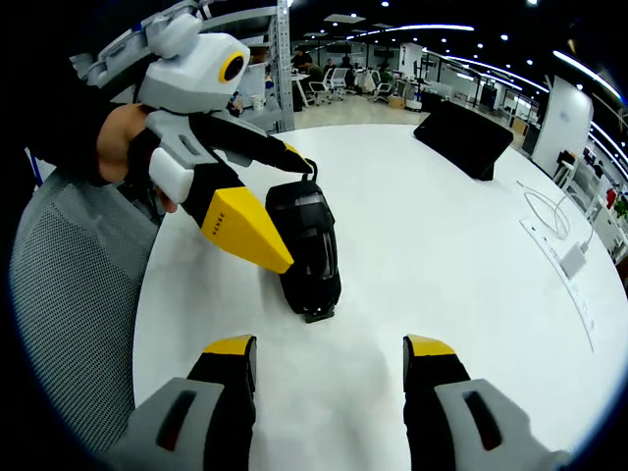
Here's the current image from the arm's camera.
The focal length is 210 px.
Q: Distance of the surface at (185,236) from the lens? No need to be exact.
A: The surface at (185,236) sits about 9 in away.
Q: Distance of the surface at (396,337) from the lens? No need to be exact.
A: The surface at (396,337) sits about 6 in away.
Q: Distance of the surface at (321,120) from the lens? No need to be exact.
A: The surface at (321,120) sits about 118 in away.
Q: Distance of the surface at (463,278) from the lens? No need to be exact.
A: The surface at (463,278) sits about 7 in away.
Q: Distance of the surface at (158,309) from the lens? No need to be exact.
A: The surface at (158,309) sits about 6 in away.
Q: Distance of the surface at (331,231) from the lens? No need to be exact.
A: The surface at (331,231) sits about 5 in away.
